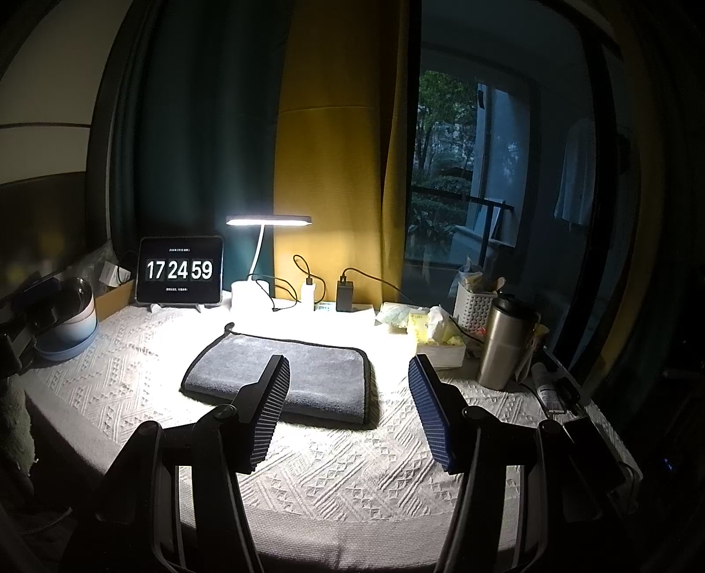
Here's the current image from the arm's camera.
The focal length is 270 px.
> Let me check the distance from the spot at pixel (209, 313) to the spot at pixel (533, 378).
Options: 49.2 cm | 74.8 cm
74.8 cm
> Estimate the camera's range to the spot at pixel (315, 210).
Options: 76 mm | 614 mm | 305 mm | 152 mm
614 mm
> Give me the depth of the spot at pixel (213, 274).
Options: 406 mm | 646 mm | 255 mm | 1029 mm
646 mm
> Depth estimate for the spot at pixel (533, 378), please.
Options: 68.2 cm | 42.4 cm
42.4 cm
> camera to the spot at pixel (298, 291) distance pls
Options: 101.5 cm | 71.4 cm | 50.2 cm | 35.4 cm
71.4 cm
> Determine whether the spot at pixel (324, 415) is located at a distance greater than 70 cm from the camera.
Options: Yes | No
No
